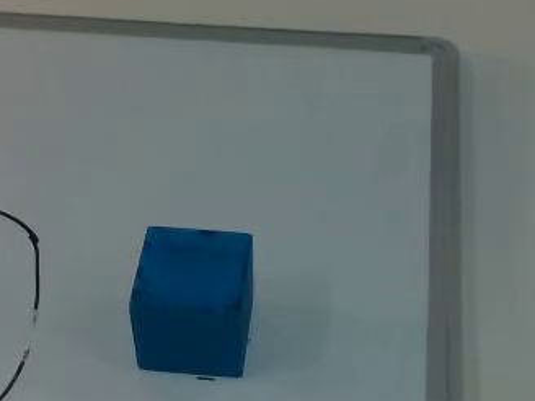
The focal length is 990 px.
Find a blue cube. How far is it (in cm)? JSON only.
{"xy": [193, 289], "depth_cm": 43.2}
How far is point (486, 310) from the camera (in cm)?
49.9
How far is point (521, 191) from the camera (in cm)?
55.5
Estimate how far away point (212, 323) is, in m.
0.432
